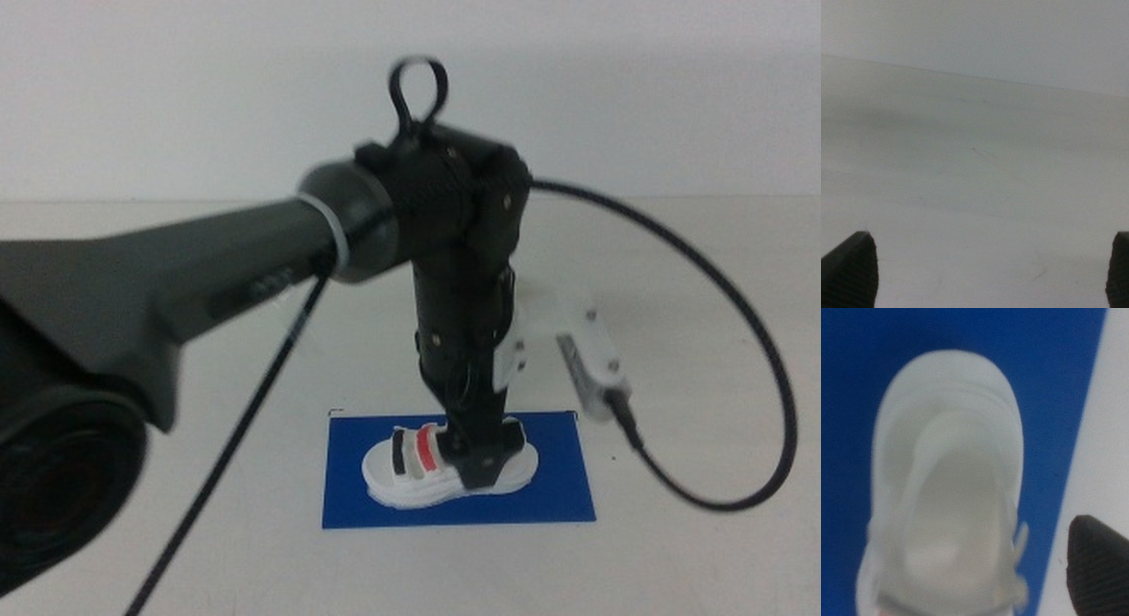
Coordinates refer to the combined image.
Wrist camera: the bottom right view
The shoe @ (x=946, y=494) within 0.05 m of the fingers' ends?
Yes.
